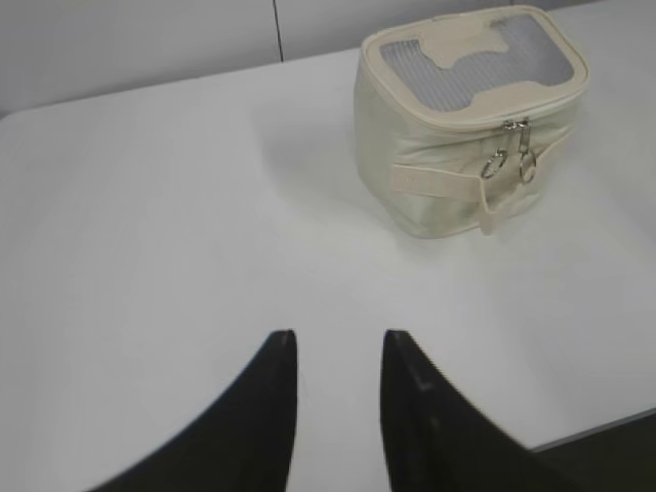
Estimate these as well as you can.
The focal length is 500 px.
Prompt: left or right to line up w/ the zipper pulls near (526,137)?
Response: right

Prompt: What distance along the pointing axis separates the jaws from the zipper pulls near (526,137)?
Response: Something like 289 mm.

